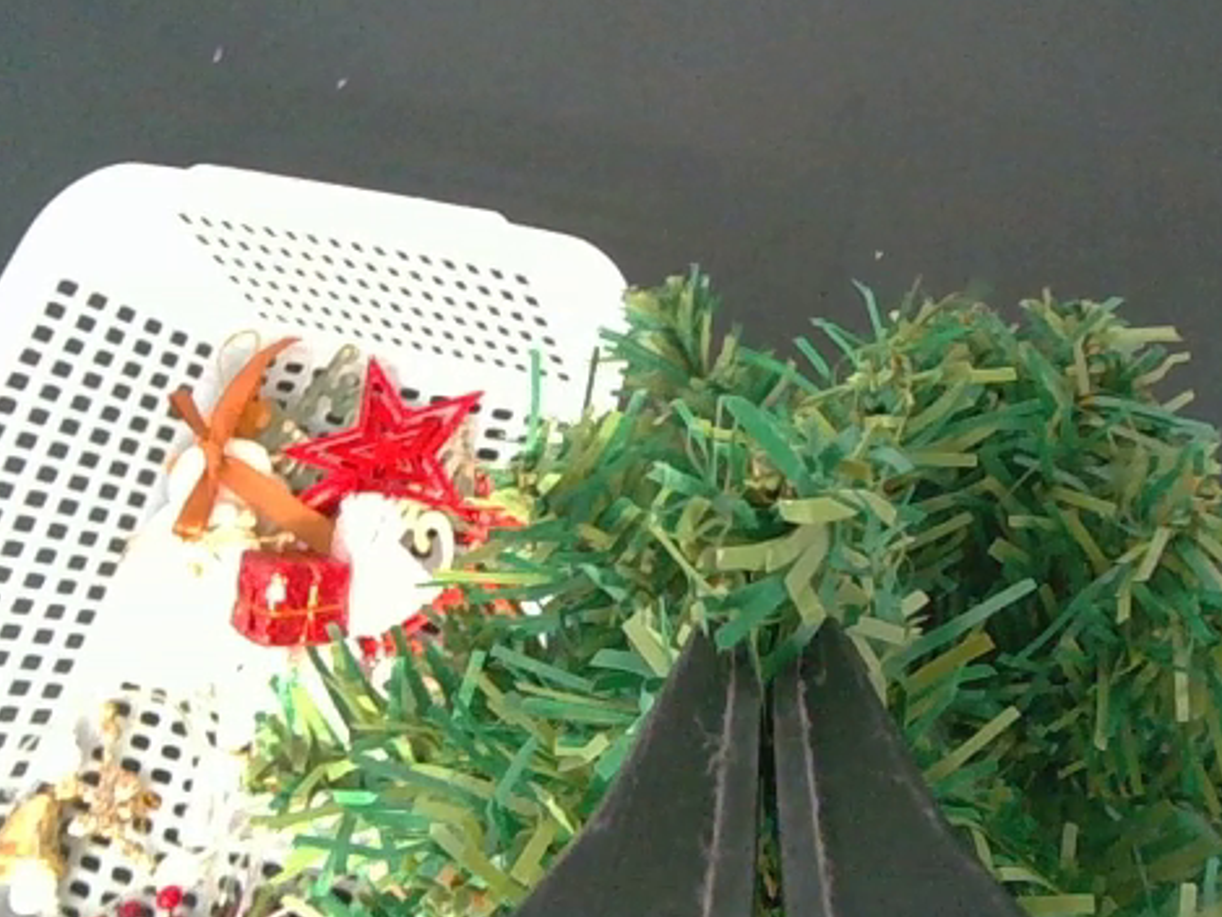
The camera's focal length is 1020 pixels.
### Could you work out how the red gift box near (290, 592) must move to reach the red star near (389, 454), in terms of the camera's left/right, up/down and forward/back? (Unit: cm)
right: 2.3 centimetres, up: 4.8 centimetres and forward: 4.8 centimetres

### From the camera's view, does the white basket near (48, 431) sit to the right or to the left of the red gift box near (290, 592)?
left

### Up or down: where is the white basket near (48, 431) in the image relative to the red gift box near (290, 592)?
up

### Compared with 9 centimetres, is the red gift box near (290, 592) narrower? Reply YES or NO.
YES

